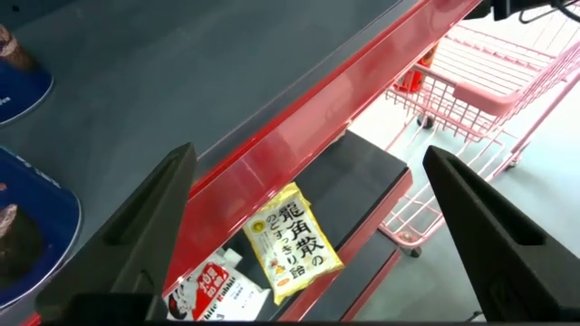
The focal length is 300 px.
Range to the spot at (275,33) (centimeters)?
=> 21.5
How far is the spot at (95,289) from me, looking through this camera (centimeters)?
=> 6.4
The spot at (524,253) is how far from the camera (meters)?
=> 0.073
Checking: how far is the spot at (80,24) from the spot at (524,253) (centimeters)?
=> 37.5
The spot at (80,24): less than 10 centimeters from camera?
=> No
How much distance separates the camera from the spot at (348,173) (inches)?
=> 24.9
